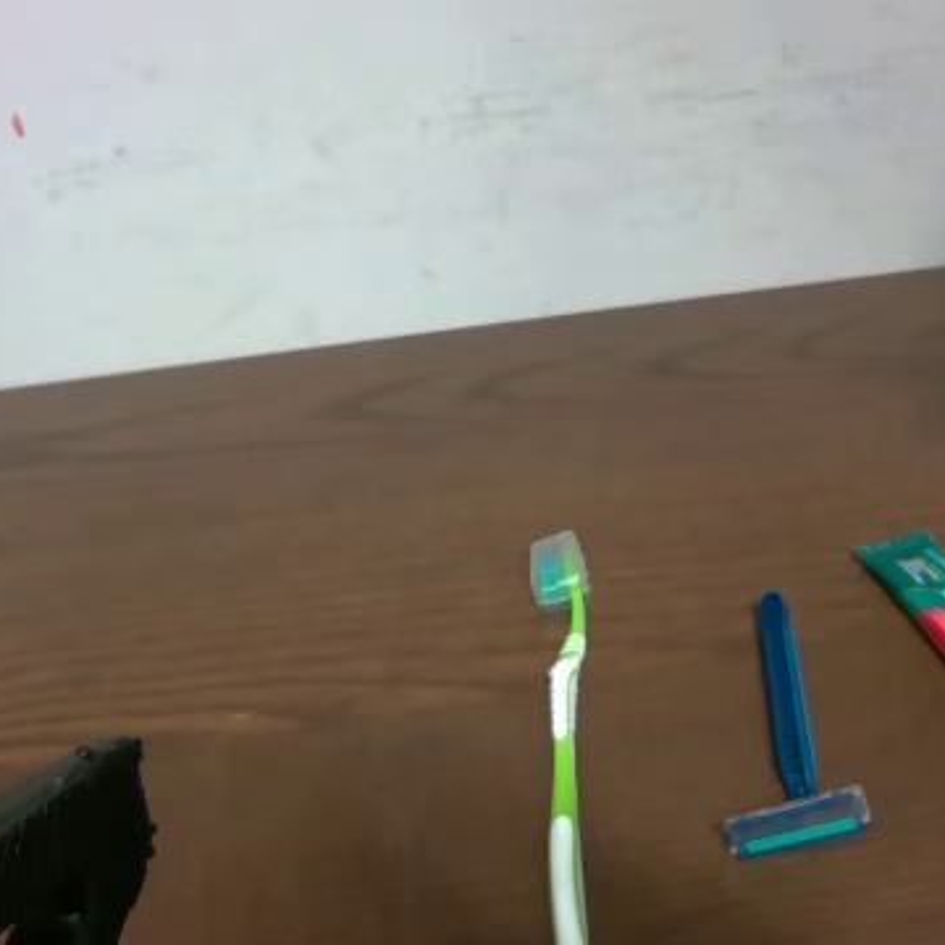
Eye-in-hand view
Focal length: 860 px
The along-axis distance from the fingertips to the green-handled toothbrush works out to 25.1 centimetres.
The along-axis distance from the fingertips to the toothpaste tube works out to 22.9 centimetres.
From the hand's current position, the toothpaste tube is to the right.
Measured sideways from the fingers, the position of the green-handled toothbrush is 1.0 centimetres to the right.
